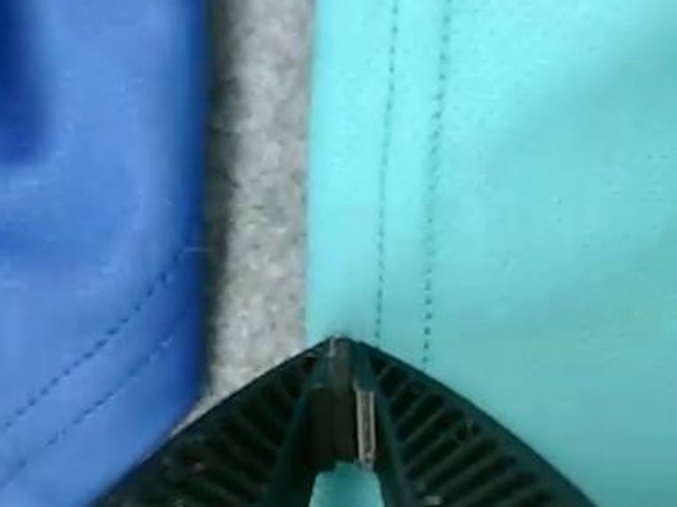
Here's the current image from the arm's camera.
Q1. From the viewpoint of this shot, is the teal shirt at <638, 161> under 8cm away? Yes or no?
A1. no

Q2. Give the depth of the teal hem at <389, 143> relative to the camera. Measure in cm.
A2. roughly 11.2cm

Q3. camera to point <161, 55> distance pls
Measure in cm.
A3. roughly 10.6cm

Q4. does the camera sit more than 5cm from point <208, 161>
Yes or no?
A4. yes

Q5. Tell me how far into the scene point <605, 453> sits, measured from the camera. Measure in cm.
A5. roughly 11.8cm

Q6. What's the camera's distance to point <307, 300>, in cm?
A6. roughly 12.0cm

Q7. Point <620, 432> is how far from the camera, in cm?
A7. roughly 11.7cm

